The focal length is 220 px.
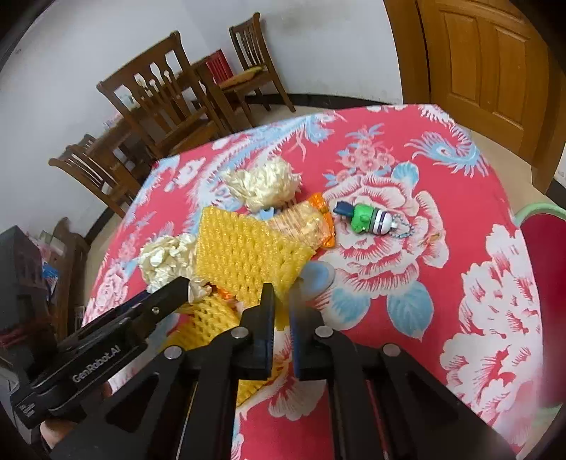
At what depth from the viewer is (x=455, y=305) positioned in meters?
0.10

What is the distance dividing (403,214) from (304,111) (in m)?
1.70

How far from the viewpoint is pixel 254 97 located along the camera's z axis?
6.028 ft

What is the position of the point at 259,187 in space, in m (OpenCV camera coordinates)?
(-0.018, -0.039, 0.176)

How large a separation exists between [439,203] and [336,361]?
0.16 metres

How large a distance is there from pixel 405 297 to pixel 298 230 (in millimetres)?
91

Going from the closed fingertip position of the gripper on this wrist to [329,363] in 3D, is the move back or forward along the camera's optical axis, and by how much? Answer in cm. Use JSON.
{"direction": "back", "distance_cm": 6.4}

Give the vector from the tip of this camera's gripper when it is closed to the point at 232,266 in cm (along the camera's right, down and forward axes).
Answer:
(-3.3, -1.6, 0.9)

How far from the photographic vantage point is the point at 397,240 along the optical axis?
5.80 inches

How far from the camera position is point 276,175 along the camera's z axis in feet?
0.55

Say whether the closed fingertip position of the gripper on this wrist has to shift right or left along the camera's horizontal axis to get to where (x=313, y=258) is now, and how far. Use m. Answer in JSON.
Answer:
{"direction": "right", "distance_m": 0.023}

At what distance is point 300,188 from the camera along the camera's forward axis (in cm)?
21.6

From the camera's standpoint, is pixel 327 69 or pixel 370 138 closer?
pixel 370 138

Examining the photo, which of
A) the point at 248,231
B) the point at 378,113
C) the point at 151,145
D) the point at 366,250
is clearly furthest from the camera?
the point at 151,145

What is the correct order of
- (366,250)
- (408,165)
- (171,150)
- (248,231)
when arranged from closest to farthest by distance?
(248,231)
(366,250)
(408,165)
(171,150)

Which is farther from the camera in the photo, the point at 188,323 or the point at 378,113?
the point at 378,113

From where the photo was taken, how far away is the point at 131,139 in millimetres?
1602

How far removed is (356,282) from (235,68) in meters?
2.26

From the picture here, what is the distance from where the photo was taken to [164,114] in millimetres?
810

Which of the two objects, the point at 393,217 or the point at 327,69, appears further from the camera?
the point at 327,69

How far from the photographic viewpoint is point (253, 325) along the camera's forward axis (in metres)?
0.09

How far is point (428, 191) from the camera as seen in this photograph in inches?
6.25

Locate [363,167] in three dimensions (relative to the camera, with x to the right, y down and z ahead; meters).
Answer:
(0.082, -0.068, 0.202)

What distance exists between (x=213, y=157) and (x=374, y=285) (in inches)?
12.23

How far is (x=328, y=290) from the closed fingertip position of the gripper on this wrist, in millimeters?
36

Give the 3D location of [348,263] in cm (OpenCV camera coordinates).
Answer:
(4.9, 2.1, 15.2)

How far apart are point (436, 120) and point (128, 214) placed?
0.54 meters
